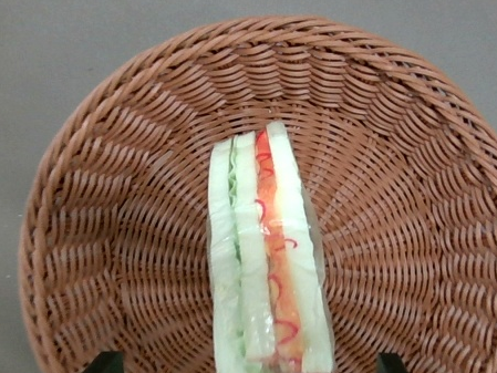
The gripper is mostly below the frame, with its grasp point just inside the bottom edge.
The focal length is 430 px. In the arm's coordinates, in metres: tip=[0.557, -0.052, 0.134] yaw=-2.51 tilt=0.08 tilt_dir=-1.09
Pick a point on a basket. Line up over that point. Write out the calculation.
Basket: at (409, 175)
Where the gripper would land: (254, 351)
Gap right in the image ≈ 0.096 m
Gap up in the image ≈ 0.071 m
Image right, in the arm's axes = (cos(yaw), sin(yaw)) = (cos(-2.51), sin(-2.51)) = (-0.807, -0.590)
Image up, in the arm's axes = (-sin(yaw), cos(yaw)) = (0.590, -0.807)
Move = gap right × image right + gap up × image up = 0.096 × (-0.807, -0.590) + 0.071 × (0.590, -0.807) = (-0.036, -0.114) m
New position = tip + move = (0.557, -0.052) + (-0.036, -0.114) = (0.521, -0.166) m
Length of the move = √((-0.036)² + (-0.114)²) = 0.120 m
Lined up to begin with (within 0.02 m)? 0.120 ≥ 0.02, so no
